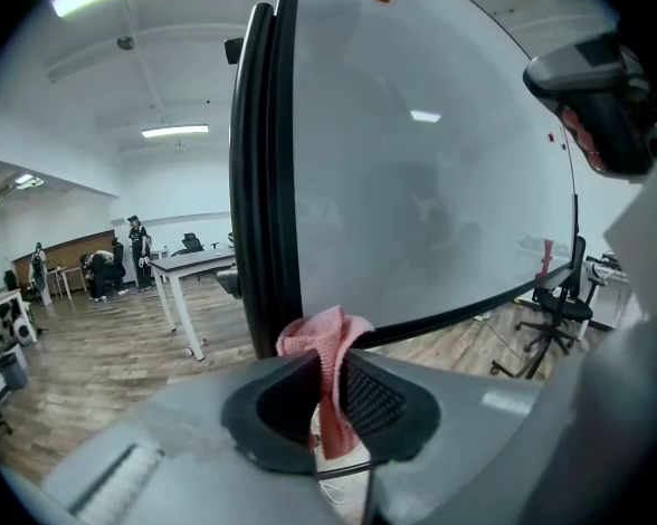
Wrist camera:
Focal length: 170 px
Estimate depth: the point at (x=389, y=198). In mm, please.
Roughly 125 mm.
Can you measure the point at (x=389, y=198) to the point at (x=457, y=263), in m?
I'd say 0.104 m.
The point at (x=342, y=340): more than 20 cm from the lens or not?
no
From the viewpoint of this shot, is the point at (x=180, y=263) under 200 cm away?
yes
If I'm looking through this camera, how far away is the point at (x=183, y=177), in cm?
Its depth is about 245.5 cm.
